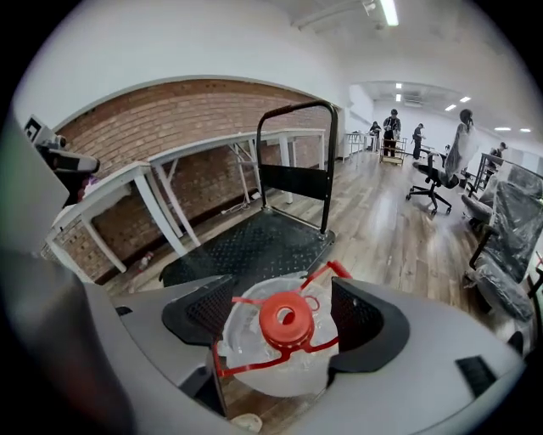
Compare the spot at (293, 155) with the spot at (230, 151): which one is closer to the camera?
The spot at (230, 151).
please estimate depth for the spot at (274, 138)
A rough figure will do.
~1.1 metres.
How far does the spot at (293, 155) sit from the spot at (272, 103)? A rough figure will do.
~0.8 metres.
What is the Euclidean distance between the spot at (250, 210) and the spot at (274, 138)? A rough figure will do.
~0.8 metres.
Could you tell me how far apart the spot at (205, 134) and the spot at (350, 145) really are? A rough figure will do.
~3.7 metres.
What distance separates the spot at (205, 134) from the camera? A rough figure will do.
~1.0 metres.
